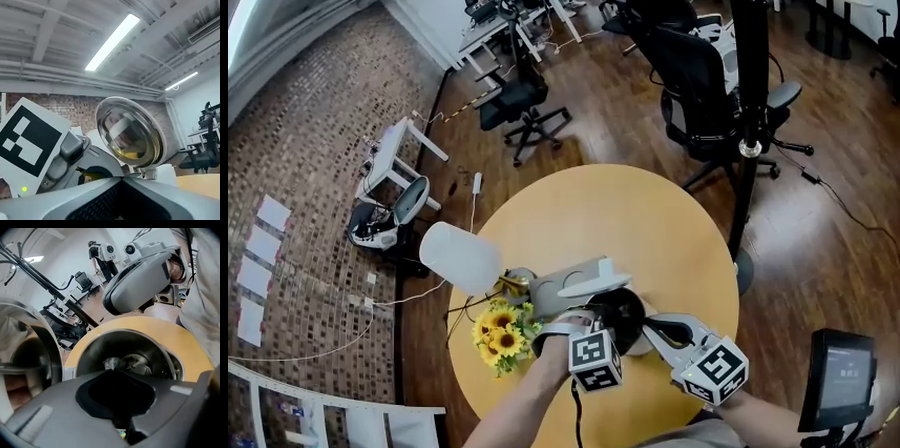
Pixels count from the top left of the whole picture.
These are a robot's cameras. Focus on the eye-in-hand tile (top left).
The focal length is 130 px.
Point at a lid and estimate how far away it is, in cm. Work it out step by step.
Pixel: (130, 128)
Endpoints: (105, 99), (154, 164)
Size in pixels = √((154 − 105)² + (164 − 99)²) = 81 px
True size ≈ 12.0 cm
Depth = focal length × true size / size in pixels = 130 × 12.0 / 81 = 19.3 cm
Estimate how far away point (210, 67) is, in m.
4.064
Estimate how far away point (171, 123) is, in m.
5.283
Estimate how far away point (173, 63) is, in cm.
339.9
